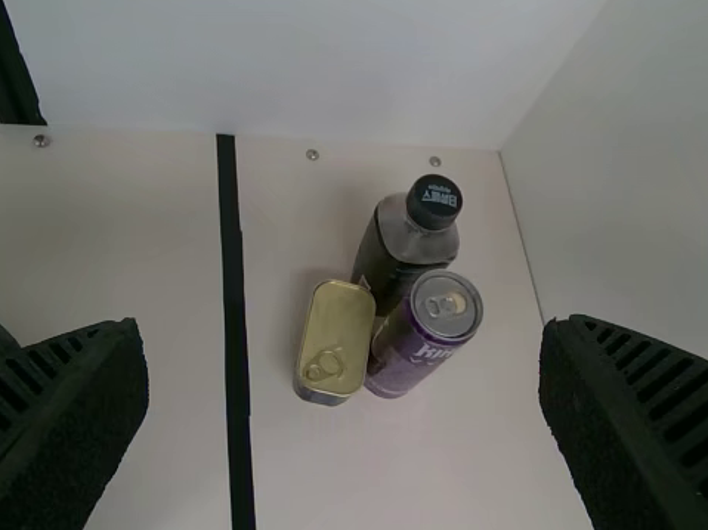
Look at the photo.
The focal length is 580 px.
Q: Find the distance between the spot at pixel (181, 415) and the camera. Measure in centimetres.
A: 47.4 cm
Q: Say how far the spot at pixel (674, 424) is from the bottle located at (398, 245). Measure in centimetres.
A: 37.9 cm
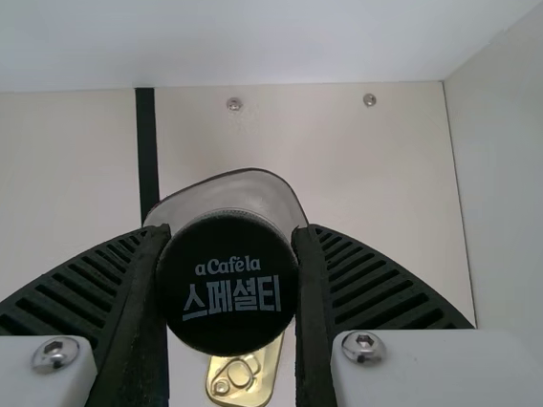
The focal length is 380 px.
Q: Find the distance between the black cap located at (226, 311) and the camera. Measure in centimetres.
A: 9.6 cm
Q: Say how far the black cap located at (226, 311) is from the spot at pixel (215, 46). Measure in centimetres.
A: 27.1 cm
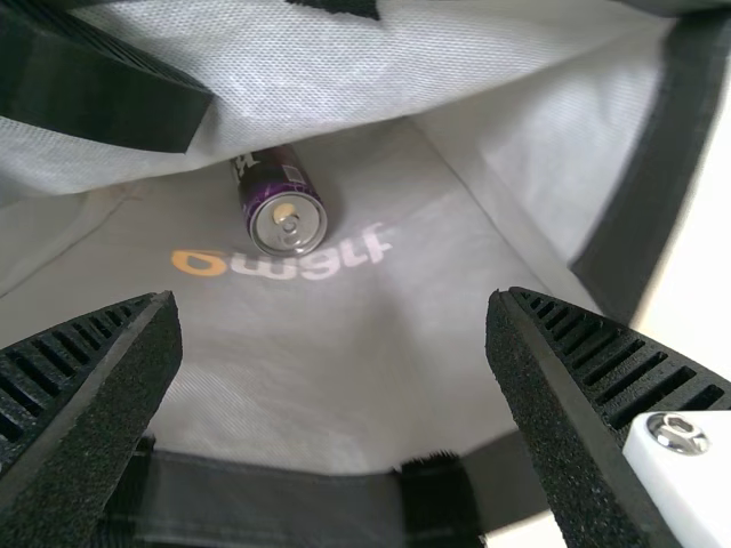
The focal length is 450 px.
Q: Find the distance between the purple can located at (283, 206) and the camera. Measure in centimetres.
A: 30.8 cm
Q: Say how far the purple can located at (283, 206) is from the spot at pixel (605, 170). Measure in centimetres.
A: 22.4 cm
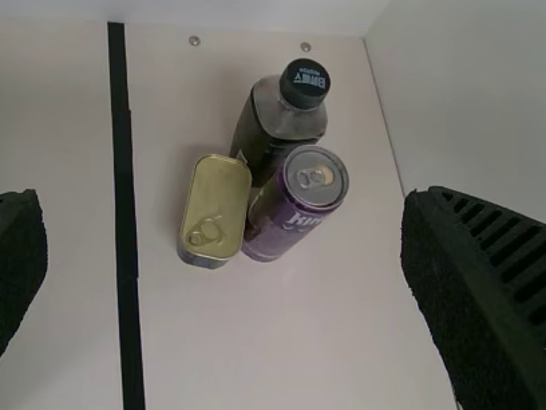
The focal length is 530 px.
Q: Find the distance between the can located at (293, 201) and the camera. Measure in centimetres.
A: 39.8 cm
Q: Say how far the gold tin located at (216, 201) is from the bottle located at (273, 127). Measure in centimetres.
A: 9.2 cm
